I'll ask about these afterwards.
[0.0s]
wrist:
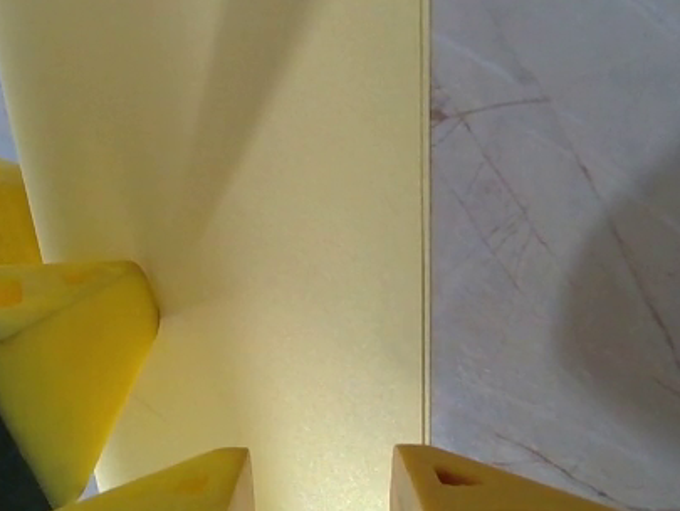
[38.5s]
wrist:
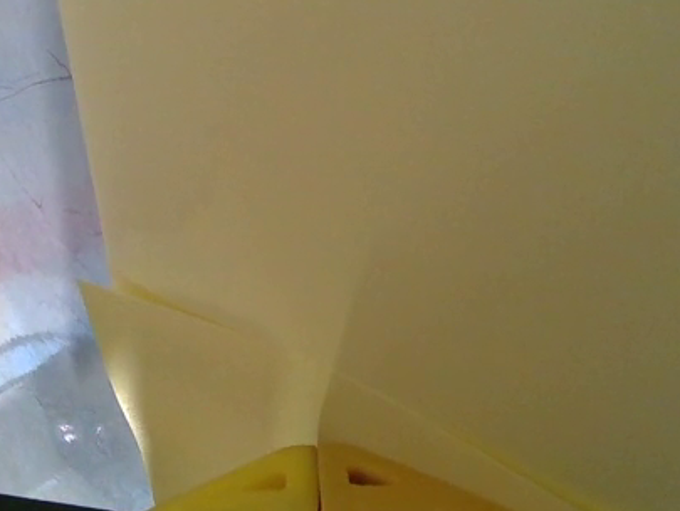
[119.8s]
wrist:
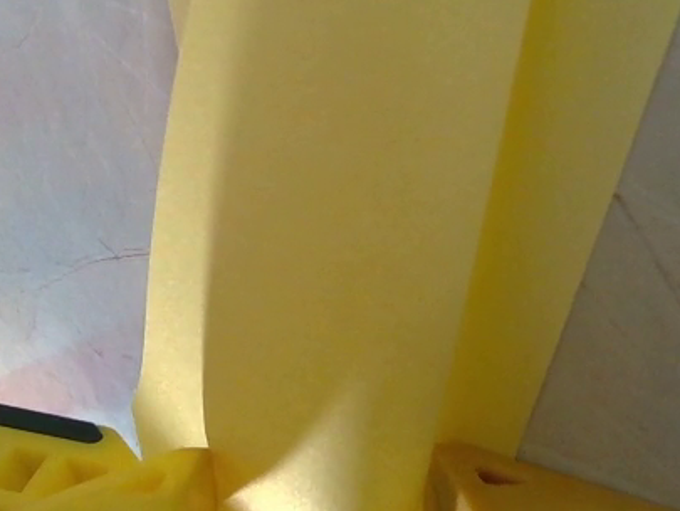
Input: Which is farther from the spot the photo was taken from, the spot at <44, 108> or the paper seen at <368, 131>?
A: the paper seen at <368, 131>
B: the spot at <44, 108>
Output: B
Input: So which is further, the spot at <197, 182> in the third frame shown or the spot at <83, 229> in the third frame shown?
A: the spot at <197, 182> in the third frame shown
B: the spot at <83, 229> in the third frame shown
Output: B
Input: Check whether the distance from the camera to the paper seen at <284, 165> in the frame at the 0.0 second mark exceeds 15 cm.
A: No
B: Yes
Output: A
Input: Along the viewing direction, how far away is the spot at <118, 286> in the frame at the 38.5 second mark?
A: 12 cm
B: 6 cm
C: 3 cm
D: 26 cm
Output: A
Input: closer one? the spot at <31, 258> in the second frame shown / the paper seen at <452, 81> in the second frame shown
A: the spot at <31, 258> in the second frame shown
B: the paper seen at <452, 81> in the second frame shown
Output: B
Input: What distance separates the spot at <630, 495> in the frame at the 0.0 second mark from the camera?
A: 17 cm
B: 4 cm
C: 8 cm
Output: C
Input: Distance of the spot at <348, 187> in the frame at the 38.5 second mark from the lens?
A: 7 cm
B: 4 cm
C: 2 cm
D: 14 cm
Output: A
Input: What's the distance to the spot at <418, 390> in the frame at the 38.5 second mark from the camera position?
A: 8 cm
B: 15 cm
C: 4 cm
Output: A
